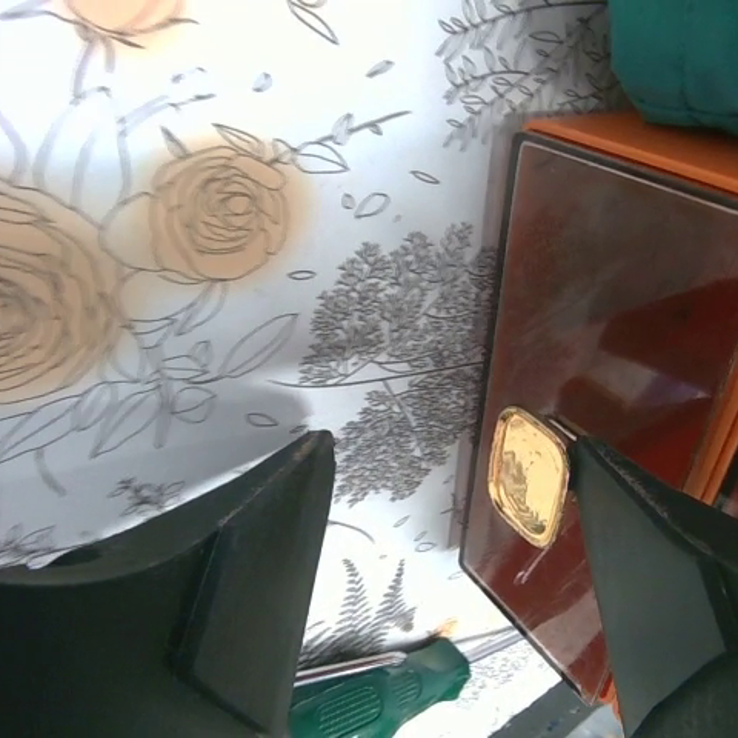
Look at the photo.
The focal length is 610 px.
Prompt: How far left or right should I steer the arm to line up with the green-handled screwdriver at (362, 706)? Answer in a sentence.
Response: With respect to the gripper tips, the lateral displacement of the green-handled screwdriver at (362, 706) is 3.0 cm left.

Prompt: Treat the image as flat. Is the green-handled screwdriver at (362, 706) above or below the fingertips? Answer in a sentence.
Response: In the image, the green-handled screwdriver at (362, 706) is below the fingertips.

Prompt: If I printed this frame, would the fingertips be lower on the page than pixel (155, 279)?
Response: Yes.

